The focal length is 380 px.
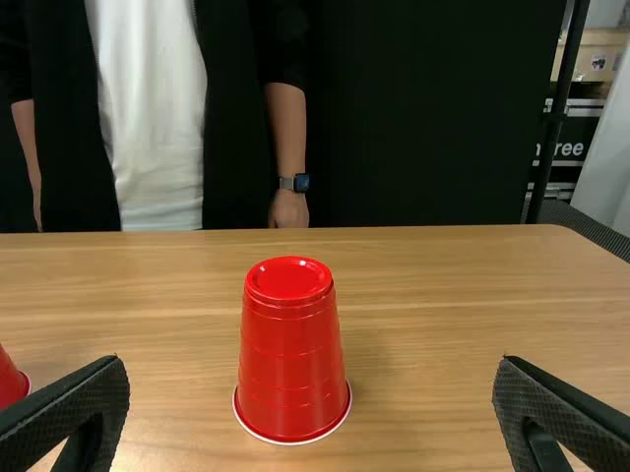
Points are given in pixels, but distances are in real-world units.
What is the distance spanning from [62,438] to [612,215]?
2471mm

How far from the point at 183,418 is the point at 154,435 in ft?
0.077

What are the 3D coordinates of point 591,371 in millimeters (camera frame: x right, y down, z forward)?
(257, 122, 344)

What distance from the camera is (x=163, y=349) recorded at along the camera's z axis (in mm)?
372

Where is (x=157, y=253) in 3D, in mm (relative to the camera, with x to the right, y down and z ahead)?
(-223, 23, 566)

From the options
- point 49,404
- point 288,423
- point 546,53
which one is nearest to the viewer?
point 49,404

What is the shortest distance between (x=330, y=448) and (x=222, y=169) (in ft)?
1.629

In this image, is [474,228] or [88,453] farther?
[474,228]

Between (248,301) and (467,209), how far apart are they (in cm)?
75.2

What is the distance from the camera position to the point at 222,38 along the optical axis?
58.8cm

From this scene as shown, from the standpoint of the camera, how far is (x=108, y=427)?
87 mm

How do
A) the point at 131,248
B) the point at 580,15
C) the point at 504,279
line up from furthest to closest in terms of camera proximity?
the point at 580,15
the point at 131,248
the point at 504,279

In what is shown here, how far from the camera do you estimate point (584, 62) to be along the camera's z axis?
210.5 centimetres

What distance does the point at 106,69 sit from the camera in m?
0.581

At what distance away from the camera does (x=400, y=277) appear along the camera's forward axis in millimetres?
500

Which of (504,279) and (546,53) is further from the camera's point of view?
(546,53)

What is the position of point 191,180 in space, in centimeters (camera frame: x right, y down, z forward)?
(-20.3, -10.0, 66.3)

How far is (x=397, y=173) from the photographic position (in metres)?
0.818

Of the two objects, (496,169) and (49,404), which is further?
(496,169)

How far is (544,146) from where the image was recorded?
97.2 cm

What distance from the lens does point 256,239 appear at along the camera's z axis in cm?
61.0

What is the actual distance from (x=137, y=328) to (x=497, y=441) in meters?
0.348

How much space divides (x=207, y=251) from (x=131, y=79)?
0.967ft
